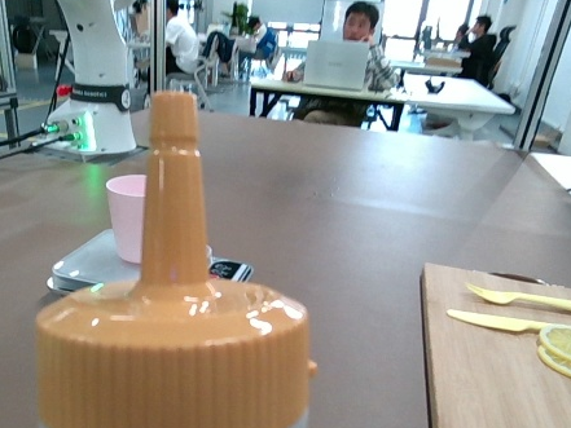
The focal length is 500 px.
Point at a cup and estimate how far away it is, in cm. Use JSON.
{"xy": [126, 189], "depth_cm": 55.4}
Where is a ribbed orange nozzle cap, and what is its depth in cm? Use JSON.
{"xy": [178, 363], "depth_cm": 7.9}
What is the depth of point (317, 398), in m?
0.431
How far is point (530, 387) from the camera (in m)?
0.436
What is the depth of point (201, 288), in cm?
9.9
